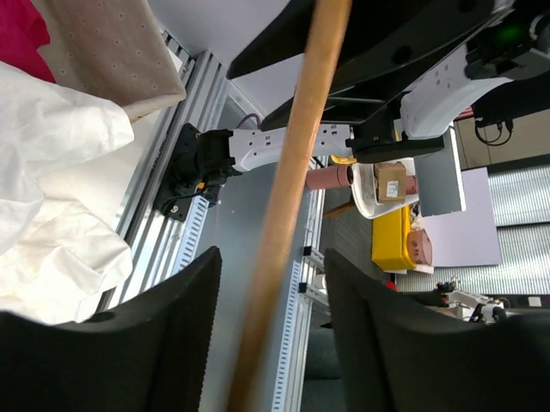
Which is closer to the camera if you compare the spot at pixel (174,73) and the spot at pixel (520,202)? The spot at pixel (174,73), it seems.
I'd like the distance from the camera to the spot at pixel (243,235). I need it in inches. Somewhere near 30.6 inches.
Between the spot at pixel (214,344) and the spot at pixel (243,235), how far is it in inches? My estimate is 9.6 inches.
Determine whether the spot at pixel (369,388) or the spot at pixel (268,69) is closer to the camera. That's the spot at pixel (369,388).
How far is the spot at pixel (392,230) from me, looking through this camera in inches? Depth: 140.7 inches.
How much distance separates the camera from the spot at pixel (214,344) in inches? Roughly 25.9 inches.
